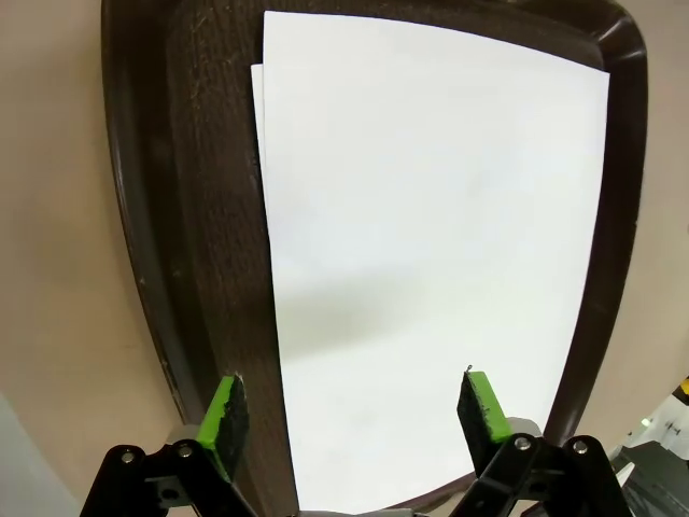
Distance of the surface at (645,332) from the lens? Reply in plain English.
The camera sees the surface at (645,332) at a depth of 33.6 centimeters.
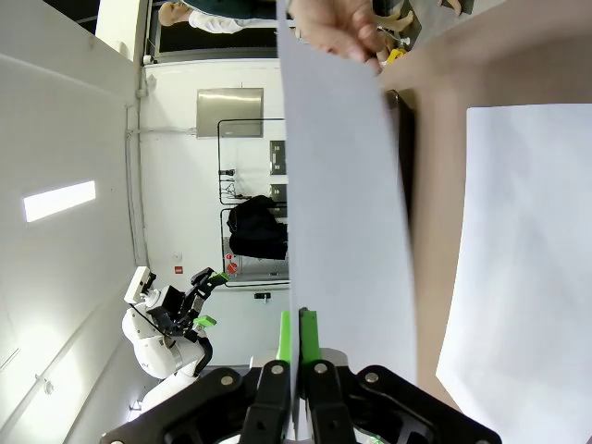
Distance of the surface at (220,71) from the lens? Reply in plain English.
The camera sees the surface at (220,71) at a depth of 387.2 centimeters.
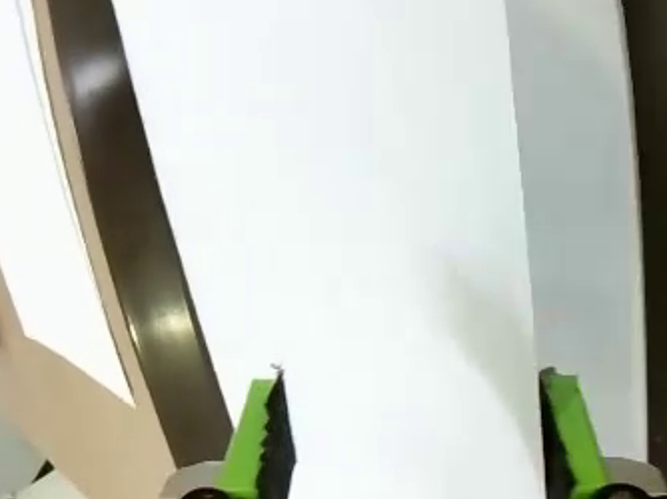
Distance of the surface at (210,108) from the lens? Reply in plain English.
The camera sees the surface at (210,108) at a depth of 25.7 centimeters.
